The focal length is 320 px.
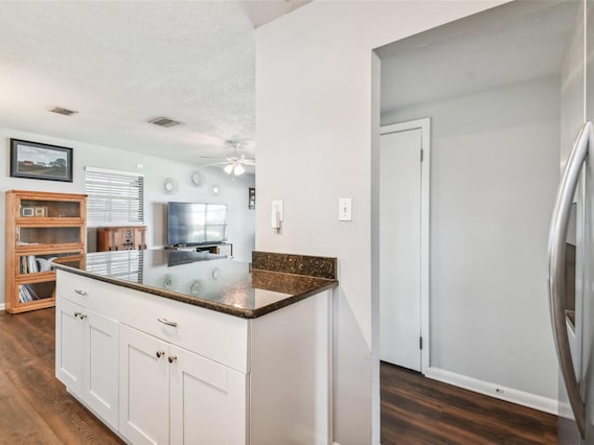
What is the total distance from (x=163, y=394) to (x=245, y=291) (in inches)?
23.4

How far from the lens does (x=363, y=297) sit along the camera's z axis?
1539 mm

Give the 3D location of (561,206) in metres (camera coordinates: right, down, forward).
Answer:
(0.61, -0.04, 0.76)

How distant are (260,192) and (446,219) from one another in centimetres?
154

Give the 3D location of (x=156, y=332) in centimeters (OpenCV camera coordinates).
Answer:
(-64, 50, 144)

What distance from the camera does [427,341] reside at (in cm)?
257

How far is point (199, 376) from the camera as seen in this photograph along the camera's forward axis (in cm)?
126

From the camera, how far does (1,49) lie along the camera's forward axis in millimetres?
2145

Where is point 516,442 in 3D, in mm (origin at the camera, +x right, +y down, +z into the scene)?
(1203, 1210, 1795)

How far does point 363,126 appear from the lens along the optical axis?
154 cm

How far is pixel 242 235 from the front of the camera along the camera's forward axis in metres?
7.88

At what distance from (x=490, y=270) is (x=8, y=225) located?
536cm

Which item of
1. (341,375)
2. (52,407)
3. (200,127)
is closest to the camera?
(341,375)

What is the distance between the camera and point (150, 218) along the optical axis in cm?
579

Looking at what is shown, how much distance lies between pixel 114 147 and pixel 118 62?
10.9ft

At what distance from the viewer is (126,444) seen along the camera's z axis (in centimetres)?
170

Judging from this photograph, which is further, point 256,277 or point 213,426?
point 256,277

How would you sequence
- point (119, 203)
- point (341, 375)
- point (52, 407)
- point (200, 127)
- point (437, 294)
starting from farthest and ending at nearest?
point (119, 203) > point (200, 127) > point (437, 294) > point (52, 407) > point (341, 375)

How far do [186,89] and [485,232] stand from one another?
2.73m

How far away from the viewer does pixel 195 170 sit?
6.64 m

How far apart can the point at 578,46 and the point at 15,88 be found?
3868 millimetres

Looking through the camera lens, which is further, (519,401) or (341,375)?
(519,401)

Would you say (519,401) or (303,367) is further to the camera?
(519,401)
